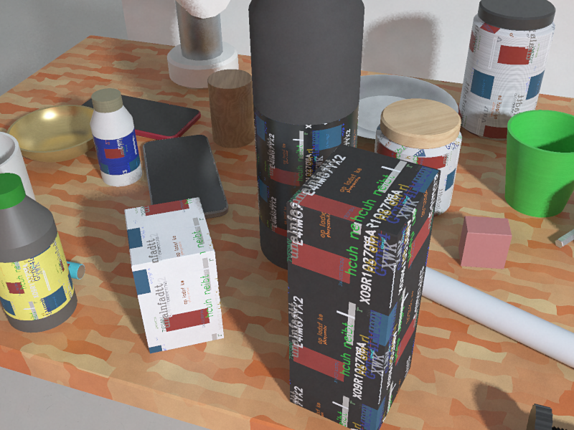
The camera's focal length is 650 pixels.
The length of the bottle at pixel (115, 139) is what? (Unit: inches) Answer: 4 inches
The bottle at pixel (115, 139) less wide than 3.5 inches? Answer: yes
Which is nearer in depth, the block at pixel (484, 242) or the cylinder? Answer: the block
